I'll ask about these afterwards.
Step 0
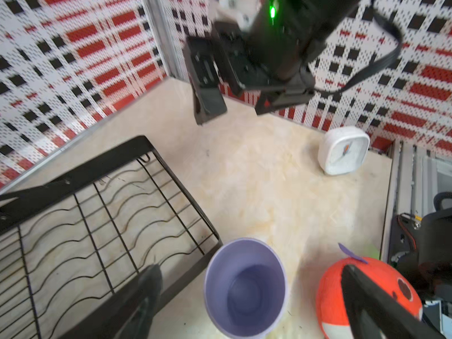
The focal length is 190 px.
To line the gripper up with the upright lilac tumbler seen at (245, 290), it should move 0.006 m left and 0.206 m down.
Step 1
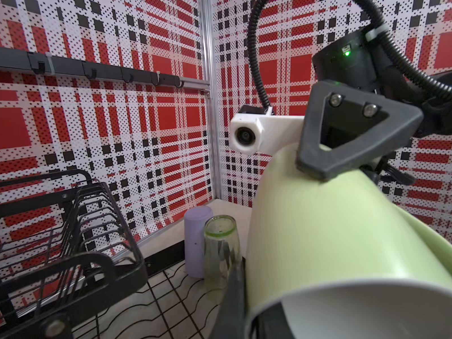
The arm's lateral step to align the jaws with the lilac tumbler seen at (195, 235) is 0.115 m left.
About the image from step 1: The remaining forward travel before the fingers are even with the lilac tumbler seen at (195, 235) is 0.240 m.
